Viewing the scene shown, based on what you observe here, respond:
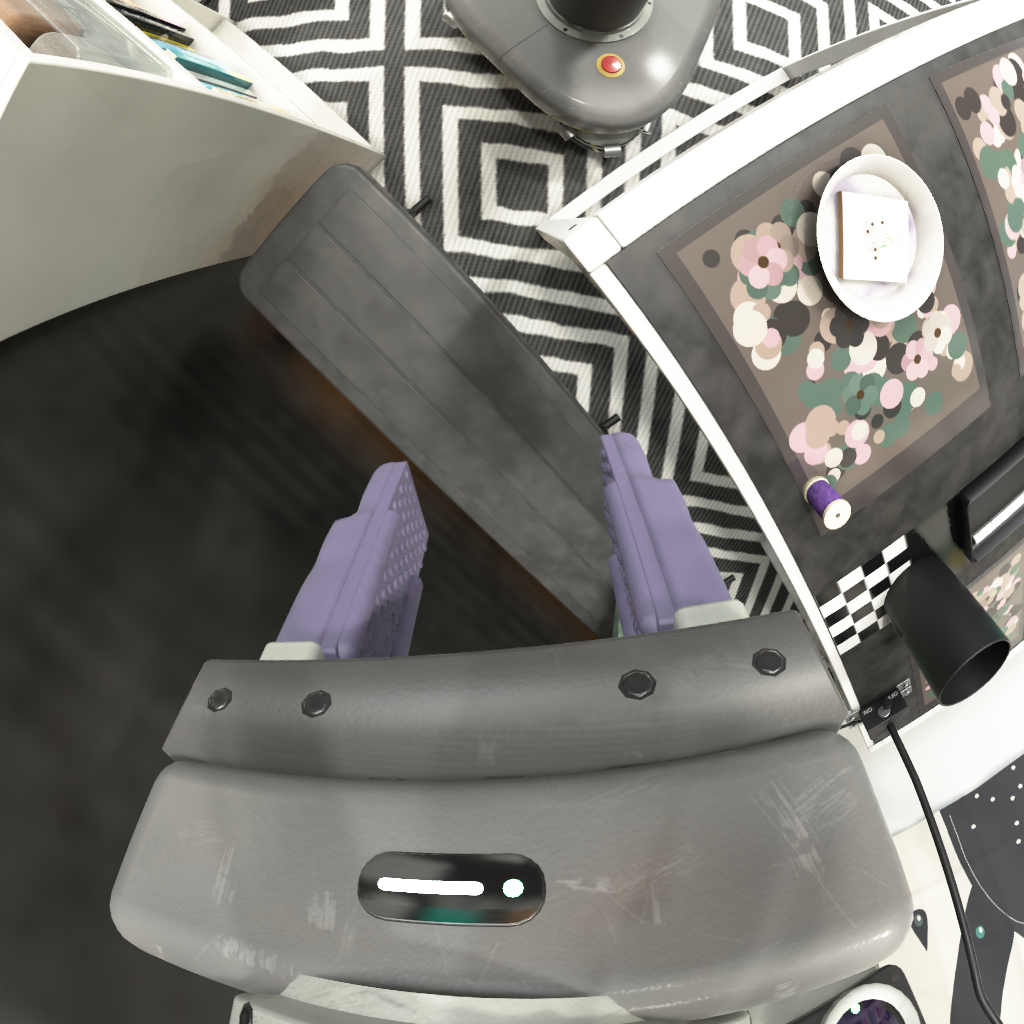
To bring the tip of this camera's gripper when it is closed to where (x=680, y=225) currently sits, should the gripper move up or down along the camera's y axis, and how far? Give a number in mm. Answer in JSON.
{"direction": "up", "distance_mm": 217}

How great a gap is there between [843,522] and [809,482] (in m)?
0.06

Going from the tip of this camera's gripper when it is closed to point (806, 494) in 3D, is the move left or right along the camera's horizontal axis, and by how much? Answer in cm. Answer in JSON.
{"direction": "right", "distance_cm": 30.2}

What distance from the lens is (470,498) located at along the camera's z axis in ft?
2.80

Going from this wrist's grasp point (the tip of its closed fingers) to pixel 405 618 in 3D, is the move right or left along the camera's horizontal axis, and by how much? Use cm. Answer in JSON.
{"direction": "left", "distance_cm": 2.6}

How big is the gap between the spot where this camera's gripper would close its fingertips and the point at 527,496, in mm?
696

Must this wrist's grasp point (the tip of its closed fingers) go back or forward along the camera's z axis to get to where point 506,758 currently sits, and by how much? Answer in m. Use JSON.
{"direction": "back", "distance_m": 0.100}

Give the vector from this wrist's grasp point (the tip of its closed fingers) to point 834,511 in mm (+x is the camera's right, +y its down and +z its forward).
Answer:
(310, 7, 264)

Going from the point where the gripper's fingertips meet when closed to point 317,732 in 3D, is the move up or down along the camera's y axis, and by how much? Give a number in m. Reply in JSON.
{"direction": "down", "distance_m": 0.037}

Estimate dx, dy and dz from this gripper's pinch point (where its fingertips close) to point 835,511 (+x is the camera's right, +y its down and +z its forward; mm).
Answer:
(311, 7, 264)

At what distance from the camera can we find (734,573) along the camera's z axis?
4.878ft

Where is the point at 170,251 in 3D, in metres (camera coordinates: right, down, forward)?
(-0.452, -0.345, 0.501)

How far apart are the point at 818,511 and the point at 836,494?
0.03 m

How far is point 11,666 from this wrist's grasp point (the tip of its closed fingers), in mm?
394

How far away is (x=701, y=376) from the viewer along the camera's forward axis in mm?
407

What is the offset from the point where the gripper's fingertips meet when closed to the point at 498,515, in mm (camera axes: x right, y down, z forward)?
(-22, 13, 717)

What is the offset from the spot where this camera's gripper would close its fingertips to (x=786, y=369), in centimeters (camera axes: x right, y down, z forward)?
(24.7, -12.0, 24.3)

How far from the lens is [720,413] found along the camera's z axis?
0.42 meters

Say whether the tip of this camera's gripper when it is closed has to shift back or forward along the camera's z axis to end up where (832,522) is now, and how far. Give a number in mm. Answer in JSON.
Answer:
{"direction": "forward", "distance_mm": 271}
